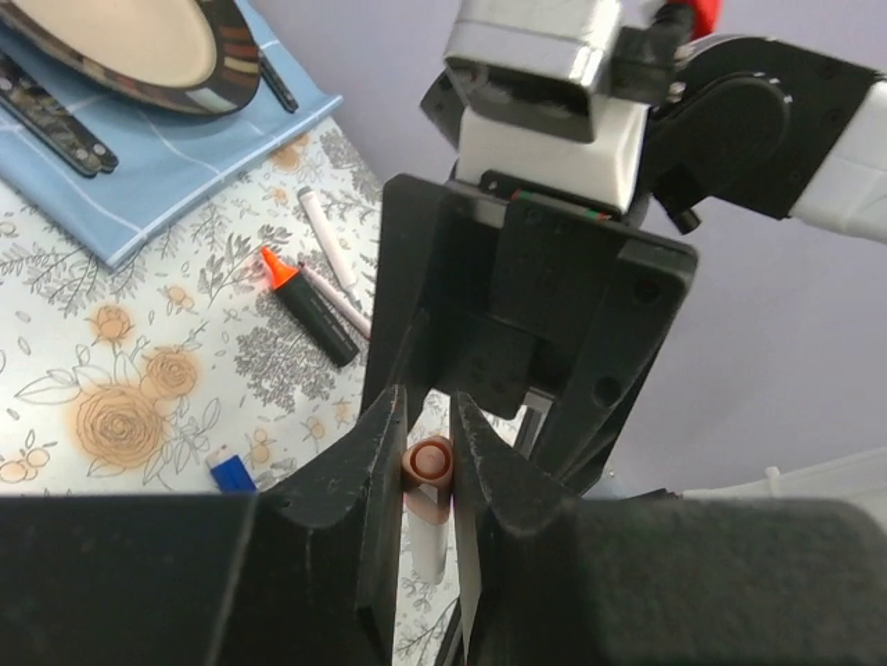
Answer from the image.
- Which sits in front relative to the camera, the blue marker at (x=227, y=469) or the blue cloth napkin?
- the blue marker
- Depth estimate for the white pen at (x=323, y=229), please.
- ~0.441 m
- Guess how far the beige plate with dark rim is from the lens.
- ~0.399 m
